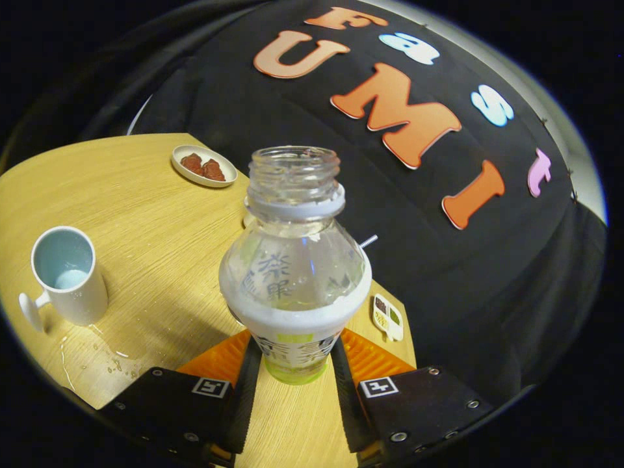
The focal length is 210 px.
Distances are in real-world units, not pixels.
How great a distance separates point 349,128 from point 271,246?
0.631m

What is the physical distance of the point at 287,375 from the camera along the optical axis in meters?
0.123

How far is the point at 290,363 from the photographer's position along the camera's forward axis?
0.332 feet

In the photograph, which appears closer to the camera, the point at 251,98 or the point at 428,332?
the point at 251,98

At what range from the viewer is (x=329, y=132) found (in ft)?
1.914

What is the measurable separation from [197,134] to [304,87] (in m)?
0.454

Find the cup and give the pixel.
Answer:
[68, 274]

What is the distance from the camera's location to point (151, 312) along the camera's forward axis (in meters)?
0.203

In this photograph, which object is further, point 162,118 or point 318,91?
point 162,118

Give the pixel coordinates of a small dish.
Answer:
(204,166)

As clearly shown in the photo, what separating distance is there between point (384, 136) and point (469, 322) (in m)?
0.957

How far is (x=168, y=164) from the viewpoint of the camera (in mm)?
452

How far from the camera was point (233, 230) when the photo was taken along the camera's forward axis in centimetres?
43.8

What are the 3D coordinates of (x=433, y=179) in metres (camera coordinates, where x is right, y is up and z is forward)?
(0.385, 0.199, 0.578)

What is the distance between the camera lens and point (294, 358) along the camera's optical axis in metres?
0.095

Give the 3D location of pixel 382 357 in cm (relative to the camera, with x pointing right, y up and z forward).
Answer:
(4.2, -8.0, 9.8)

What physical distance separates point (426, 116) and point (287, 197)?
2.314 feet

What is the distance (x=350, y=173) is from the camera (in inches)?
24.47

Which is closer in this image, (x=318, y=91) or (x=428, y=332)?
(x=318, y=91)

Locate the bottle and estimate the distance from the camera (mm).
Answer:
(295, 273), 72 mm
